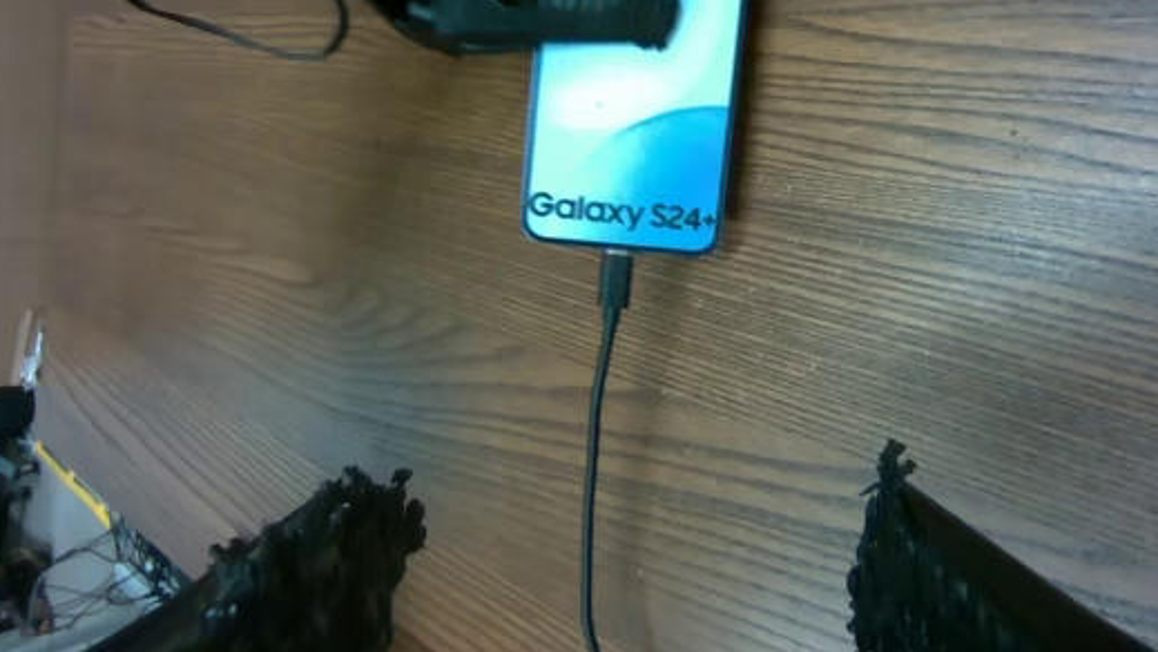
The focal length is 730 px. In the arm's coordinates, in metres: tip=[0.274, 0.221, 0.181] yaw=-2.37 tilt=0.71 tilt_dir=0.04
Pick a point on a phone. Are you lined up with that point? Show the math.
Phone: at (632, 106)
Going straight down, the gripper lands at: (931, 359)
Gap right in the image ≈ -0.099 m
Gap up in the image ≈ 0.093 m
Image right, in the arm's axes = (cos(yaw), sin(yaw)) = (cos(-2.37), sin(-2.37)) = (-0.717, -0.697)
Image up, in the arm's axes = (-sin(yaw), cos(yaw)) = (0.697, -0.717)
Move = gap right · image right + gap up · image up = -0.099 · (-0.717, -0.697) + 0.093 · (0.697, -0.717) = (0.136, 0.002) m
Target = tip + move = (0.274, 0.221) + (0.136, 0.002) = (0.410, 0.223) m
Length of the move = √(0.136² + 0.002²) = 0.136 m
Lined up (within 0.02 m)? 0.136 ≥ 0.02, so no
